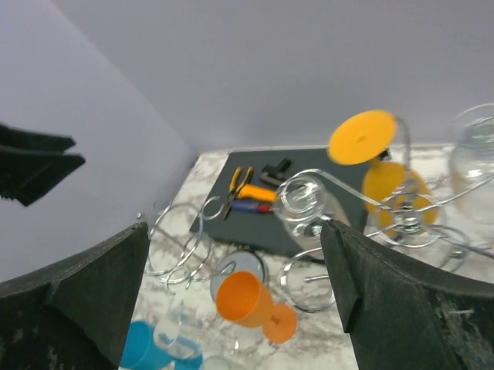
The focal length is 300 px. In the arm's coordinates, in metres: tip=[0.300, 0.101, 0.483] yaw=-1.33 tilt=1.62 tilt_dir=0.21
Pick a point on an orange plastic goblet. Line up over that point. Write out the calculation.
Orange plastic goblet: pixel (244, 300)
Where the gripper would land: below the picture
Offset right in the picture ~ -0.195 m
Offset up in the picture ~ 0.136 m
Picture right, in the arm's axes = (cos(yaw), sin(yaw)) = (cos(-1.33), sin(-1.33)) = (0.238, -0.971)
Picture up, in the arm's axes = (-sin(yaw), cos(yaw)) = (0.971, 0.238)
Move = offset right * picture right + offset up * picture up = -0.195 * (0.238, -0.971) + 0.136 * (0.971, 0.238) = (0.086, 0.222) m
Goal = tip + move = (0.300, 0.101) + (0.086, 0.222) = (0.386, 0.323) m
Length of the move = sqrt(0.086**2 + 0.222**2) = 0.238 m
Lined up before moving (within 0.02 m)? 0.238 >= 0.02, so no
